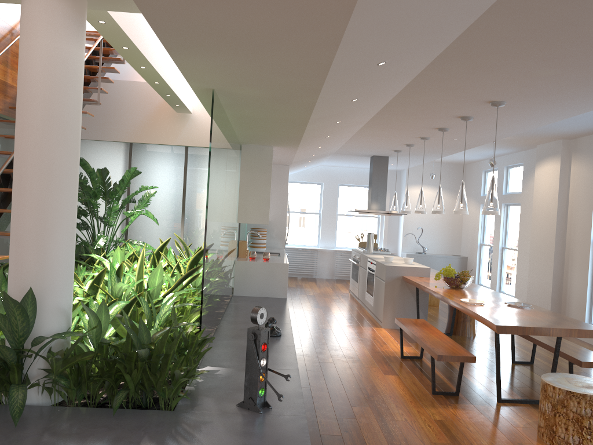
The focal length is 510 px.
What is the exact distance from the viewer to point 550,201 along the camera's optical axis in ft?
24.5

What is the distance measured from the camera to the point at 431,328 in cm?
512

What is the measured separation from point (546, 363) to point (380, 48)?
14.1ft

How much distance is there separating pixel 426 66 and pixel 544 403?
2454 millimetres

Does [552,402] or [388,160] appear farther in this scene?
[388,160]

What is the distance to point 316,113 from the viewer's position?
13.8ft

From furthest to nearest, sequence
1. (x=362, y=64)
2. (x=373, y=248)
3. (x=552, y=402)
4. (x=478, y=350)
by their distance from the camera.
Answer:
1. (x=373, y=248)
2. (x=478, y=350)
3. (x=552, y=402)
4. (x=362, y=64)

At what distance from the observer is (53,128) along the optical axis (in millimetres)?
2712

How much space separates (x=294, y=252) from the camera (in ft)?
38.0

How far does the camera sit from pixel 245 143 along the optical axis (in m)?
6.30

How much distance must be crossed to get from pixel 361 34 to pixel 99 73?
12.9ft

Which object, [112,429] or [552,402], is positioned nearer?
[112,429]

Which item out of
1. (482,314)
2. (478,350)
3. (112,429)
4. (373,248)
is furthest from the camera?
(373,248)

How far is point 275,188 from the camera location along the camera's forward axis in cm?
894

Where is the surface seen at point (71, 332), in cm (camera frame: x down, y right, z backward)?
(59, -120, -273)

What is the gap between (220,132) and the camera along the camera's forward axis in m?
4.05

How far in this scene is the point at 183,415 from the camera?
268 centimetres

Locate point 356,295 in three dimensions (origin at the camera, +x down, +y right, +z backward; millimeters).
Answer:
(1264, 1034, -8859)

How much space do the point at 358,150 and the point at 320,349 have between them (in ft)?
12.8

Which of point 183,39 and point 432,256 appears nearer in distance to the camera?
point 183,39

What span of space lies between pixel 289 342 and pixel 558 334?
2.08 meters

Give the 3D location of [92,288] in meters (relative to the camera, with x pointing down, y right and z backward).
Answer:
(0.48, -1.47, -3.71)

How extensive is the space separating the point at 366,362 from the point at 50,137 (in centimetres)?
366
